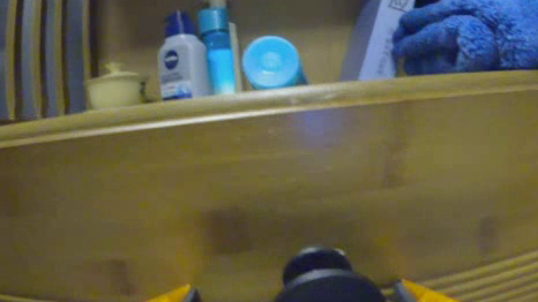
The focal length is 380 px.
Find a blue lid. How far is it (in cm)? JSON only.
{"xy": [273, 63], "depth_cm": 19.6}
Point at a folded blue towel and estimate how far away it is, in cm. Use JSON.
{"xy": [528, 28], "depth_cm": 15.9}
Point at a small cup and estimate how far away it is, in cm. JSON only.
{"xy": [117, 88], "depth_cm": 39.4}
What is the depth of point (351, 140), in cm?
13.5
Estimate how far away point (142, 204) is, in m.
0.134
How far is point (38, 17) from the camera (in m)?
0.331
